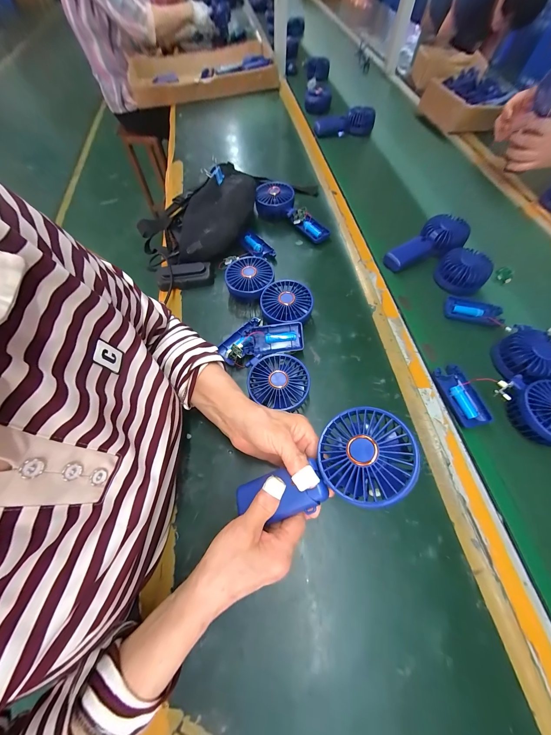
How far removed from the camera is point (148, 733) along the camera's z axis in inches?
9.17

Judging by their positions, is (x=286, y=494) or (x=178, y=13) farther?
(x=178, y=13)

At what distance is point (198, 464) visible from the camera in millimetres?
334

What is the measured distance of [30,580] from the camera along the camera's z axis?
6.18 inches

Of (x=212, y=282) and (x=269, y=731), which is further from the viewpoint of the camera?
(x=212, y=282)

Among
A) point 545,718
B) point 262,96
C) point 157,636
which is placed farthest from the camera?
point 262,96

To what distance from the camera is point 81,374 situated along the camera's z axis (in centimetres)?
18.8

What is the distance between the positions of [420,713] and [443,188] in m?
1.196

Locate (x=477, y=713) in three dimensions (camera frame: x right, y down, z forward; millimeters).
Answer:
(193, 330, 236)

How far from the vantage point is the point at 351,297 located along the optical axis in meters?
0.462

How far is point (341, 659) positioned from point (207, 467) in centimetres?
24.2

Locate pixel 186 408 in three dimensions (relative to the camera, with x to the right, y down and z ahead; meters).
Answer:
(-0.115, 0.052, 0.319)

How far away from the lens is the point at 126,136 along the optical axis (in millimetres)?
1440

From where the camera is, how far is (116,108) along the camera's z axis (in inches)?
49.78

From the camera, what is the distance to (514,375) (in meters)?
0.374

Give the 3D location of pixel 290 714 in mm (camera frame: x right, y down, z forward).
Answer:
(15, 335, 239)

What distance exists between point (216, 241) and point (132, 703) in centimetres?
56.9

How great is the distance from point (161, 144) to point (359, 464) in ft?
6.557

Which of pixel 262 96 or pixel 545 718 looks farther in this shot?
pixel 262 96

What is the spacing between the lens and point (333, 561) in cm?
29.8

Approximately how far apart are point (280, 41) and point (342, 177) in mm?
677

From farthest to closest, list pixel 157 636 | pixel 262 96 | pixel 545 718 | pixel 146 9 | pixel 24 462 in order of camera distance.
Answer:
pixel 146 9
pixel 262 96
pixel 545 718
pixel 157 636
pixel 24 462

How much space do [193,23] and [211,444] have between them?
191.4cm
